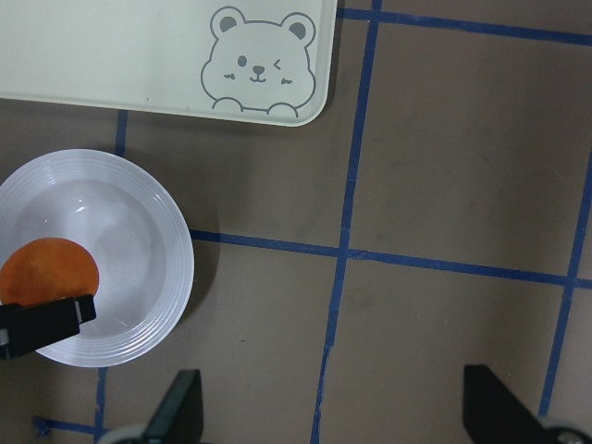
Stitching this image onto the right end of a panorama, would the round white plate @ (89, 198) sit nearer the stitch line than the far edge?
yes
To look directly at the orange @ (52, 268), should a person facing the camera head-on turn right or left?
right
